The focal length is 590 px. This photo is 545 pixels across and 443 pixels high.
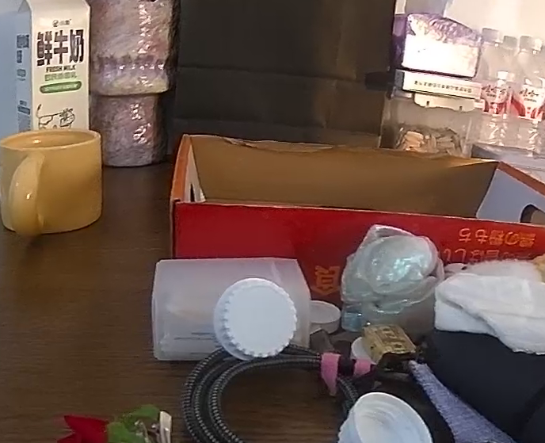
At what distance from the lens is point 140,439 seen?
0.20 metres

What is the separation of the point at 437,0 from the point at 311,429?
58.7 centimetres

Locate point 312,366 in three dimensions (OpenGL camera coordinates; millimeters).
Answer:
(20, -72, -290)

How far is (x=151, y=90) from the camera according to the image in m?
0.70

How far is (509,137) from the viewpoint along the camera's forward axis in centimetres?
80.4

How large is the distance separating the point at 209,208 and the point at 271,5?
1.374 ft

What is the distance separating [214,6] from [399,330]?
0.50 metres

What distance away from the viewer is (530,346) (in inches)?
9.93

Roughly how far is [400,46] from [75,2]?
15.07 inches

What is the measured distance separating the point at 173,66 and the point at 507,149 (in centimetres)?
45.1

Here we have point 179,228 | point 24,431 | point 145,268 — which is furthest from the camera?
point 145,268

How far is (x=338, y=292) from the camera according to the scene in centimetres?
37.8

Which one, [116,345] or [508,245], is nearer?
[116,345]

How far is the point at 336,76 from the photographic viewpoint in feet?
2.32

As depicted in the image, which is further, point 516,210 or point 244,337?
point 516,210

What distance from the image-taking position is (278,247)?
36.2cm

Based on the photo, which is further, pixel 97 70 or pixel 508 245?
pixel 97 70

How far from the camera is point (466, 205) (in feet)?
2.00

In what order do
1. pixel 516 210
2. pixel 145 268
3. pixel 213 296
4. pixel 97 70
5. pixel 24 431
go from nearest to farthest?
pixel 24 431 → pixel 213 296 → pixel 145 268 → pixel 516 210 → pixel 97 70

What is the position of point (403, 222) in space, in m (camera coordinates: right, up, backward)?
(0.081, 0.000, -0.362)

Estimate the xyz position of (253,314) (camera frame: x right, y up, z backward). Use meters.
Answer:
(-0.009, -0.044, -0.281)

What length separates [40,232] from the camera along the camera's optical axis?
466 millimetres

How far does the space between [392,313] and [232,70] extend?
18.14 inches
